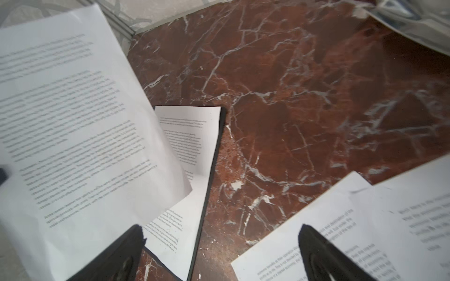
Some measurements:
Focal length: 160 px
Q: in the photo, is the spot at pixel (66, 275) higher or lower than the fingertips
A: lower
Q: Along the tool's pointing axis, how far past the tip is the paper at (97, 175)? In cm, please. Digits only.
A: 10.8
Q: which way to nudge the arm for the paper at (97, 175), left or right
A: left
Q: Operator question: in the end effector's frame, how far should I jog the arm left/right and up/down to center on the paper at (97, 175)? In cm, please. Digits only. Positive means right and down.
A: -15.9, 4.3
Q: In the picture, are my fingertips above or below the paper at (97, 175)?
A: below
